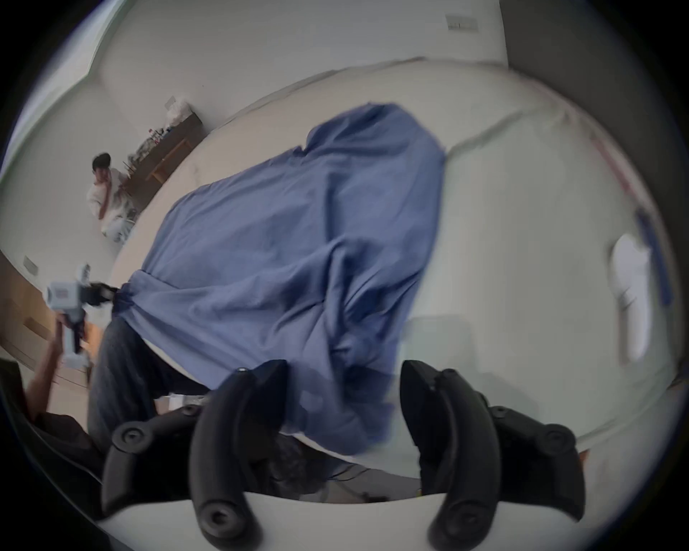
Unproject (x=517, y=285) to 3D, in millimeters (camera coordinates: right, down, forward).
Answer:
(139, 7, 126)

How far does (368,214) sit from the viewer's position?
8.06 inches

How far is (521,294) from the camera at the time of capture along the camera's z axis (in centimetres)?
12.2

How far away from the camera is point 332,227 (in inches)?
8.11

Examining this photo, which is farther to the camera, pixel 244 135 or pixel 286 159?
pixel 244 135

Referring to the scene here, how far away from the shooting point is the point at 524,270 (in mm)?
128

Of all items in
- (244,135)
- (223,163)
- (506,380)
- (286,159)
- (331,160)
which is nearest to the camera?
(506,380)

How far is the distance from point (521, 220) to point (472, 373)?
151 millimetres

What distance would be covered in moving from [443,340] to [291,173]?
0.28 metres

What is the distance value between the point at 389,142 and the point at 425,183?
4.22 inches

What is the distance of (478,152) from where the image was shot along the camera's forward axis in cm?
19.5

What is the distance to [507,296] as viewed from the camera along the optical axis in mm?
127

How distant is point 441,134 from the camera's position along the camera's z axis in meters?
0.23

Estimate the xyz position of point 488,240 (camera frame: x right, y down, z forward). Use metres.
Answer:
(0.126, -0.031, 0.149)

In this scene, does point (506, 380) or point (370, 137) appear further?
point (370, 137)

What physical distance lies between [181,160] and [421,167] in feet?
5.92

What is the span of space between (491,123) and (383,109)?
0.19 metres

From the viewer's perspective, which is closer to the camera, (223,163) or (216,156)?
(223,163)

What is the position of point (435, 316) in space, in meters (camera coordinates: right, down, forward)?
(0.068, 0.030, 0.140)

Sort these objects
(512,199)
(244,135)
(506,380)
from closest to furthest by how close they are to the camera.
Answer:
(506,380)
(512,199)
(244,135)

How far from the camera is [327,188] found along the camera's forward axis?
0.23 meters

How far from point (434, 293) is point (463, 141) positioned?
22.9 centimetres

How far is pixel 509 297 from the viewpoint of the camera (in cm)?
12.6
